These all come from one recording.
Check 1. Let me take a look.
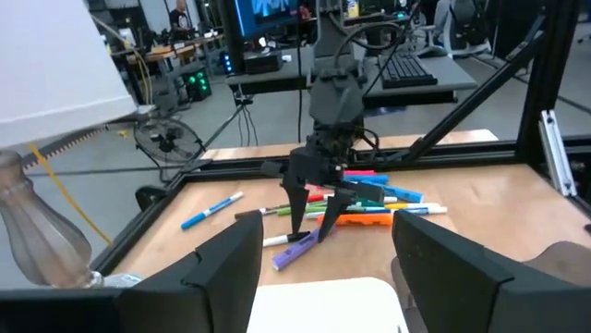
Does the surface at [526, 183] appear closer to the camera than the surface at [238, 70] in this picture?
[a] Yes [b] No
a
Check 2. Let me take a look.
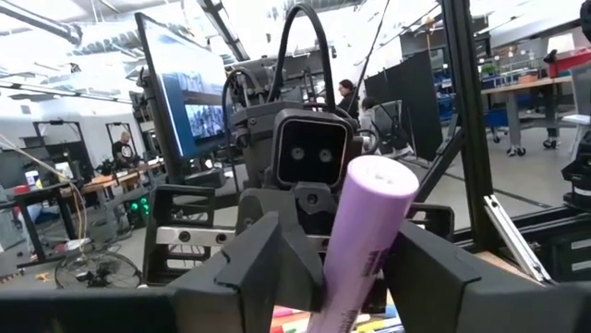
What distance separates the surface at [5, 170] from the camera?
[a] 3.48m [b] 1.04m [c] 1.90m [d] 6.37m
a
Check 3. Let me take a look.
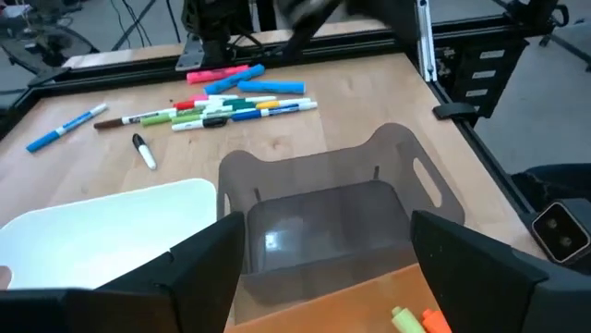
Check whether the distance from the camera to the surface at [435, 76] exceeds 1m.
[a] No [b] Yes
a
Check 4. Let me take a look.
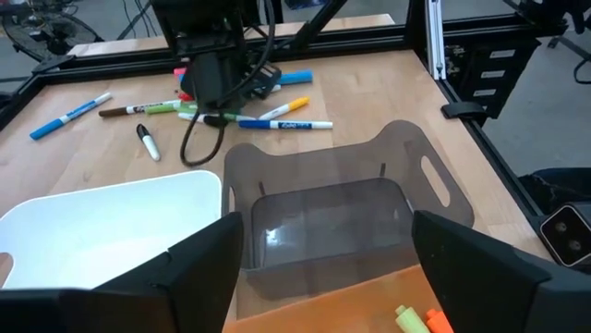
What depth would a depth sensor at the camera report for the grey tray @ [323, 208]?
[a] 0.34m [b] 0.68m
a
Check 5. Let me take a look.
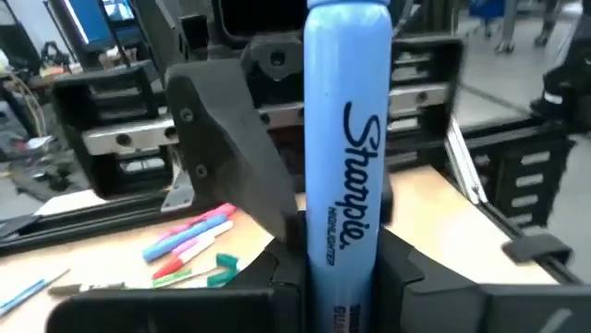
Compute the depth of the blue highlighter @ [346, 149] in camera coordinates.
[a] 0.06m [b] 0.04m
a
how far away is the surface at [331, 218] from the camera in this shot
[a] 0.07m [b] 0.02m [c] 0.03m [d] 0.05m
a
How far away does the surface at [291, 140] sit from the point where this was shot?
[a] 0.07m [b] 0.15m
b
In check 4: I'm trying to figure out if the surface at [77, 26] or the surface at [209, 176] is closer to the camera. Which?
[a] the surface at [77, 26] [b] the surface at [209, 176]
b
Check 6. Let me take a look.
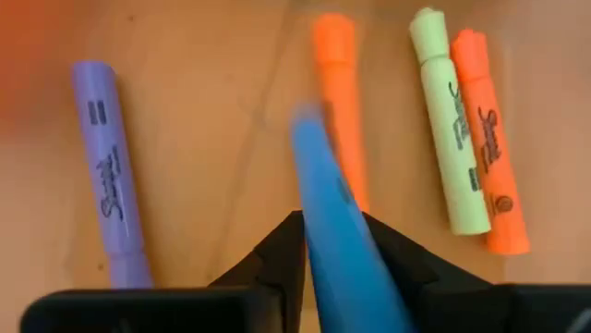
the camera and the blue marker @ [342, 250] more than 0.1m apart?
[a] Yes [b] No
b
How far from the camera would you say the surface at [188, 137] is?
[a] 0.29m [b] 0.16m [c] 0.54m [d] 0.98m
b
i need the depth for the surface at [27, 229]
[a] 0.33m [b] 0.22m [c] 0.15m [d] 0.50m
c
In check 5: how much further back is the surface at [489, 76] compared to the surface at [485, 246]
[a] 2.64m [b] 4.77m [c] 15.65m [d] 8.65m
a
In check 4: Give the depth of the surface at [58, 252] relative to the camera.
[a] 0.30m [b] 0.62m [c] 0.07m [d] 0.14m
a
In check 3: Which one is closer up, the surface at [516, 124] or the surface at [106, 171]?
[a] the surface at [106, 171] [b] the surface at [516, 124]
a
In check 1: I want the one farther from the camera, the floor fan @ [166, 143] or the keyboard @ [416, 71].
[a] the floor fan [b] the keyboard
a
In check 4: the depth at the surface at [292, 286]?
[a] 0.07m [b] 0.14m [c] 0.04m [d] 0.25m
d
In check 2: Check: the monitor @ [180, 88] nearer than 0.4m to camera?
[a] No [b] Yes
a
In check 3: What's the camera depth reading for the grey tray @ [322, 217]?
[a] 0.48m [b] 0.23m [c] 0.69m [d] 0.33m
d
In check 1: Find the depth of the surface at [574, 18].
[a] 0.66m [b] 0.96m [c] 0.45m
c
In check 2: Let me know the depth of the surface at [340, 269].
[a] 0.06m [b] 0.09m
b
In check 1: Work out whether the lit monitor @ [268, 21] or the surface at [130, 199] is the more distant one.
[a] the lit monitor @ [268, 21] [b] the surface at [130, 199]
b
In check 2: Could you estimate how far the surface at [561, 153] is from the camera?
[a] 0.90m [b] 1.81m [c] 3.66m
c
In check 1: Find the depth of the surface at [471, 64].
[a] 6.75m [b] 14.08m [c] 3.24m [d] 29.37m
c
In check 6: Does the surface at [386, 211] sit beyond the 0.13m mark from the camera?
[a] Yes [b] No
a
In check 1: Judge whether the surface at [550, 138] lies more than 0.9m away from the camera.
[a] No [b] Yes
a
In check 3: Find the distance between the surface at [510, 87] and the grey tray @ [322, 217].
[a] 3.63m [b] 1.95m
b
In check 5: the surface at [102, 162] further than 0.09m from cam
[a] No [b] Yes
b
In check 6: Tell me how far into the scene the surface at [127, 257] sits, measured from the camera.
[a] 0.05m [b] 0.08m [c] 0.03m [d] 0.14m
d
